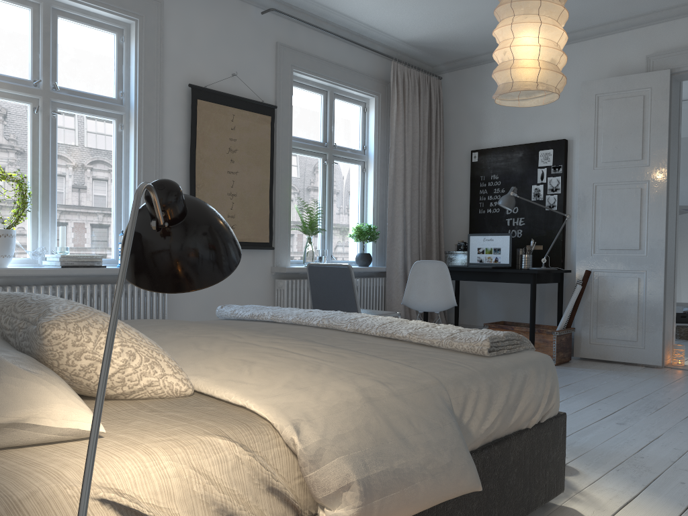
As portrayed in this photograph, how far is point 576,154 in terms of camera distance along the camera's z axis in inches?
206

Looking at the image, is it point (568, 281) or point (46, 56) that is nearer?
point (46, 56)

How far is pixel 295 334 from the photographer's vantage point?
2164 millimetres

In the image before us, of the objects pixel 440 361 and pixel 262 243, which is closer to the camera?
pixel 440 361

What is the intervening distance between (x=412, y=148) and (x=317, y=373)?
4466 mm

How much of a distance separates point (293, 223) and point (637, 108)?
2.94m

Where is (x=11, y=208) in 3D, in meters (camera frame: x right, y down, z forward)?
(-1.94, -0.35, 3.47)

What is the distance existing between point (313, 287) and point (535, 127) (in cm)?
280

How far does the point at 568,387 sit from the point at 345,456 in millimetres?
3207

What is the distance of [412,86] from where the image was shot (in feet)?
18.6

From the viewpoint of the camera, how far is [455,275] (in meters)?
5.22

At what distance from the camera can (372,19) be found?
16.3ft

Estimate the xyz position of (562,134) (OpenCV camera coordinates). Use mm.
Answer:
(1944, -1197, 5311)

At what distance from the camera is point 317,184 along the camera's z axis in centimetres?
528

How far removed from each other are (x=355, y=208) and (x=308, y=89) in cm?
118

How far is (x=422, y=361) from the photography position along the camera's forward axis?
1763 mm

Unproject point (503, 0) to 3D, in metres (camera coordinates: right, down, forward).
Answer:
(0.73, -1.23, 2.73)

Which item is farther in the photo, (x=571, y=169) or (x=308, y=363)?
(x=571, y=169)

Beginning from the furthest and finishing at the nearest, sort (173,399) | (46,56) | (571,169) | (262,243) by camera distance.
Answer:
(571,169), (262,243), (46,56), (173,399)

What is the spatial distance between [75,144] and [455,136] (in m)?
3.70

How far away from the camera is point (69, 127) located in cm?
370

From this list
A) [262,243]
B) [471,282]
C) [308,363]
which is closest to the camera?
[308,363]

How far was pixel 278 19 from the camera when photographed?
4.74 meters
